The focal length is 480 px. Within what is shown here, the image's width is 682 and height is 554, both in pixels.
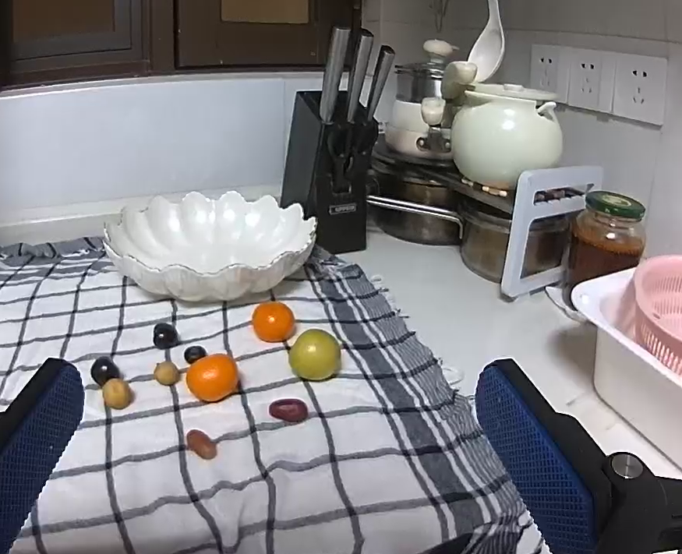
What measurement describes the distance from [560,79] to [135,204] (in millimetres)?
716

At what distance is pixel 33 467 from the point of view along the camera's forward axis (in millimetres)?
80

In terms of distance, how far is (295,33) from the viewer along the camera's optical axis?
79.5cm

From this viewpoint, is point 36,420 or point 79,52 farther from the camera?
point 79,52

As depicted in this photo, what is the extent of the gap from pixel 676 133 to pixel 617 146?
10.4 centimetres

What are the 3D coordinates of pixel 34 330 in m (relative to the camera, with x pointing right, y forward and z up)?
(-0.344, 0.466, -0.071)

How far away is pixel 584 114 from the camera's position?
0.630 metres

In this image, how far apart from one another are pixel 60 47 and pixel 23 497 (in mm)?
879

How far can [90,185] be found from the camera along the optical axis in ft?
2.260

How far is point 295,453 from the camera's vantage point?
362 mm

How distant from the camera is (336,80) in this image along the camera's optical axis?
0.572 meters

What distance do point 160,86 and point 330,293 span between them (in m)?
0.420

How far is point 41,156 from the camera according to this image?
0.630 m

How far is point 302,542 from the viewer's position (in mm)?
283

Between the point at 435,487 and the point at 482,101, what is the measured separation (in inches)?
17.78

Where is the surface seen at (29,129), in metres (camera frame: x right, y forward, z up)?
(-0.478, 0.602, 0.218)

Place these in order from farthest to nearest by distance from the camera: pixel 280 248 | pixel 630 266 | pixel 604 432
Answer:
pixel 280 248
pixel 630 266
pixel 604 432

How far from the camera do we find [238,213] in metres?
0.727

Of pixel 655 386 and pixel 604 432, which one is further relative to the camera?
pixel 604 432

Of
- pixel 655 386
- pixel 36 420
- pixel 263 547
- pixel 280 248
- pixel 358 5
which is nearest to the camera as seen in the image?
pixel 36 420

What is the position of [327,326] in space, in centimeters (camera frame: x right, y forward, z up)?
(-1.4, 53.9, -5.5)

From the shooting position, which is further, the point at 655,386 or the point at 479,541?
the point at 655,386

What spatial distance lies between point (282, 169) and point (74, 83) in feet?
1.286
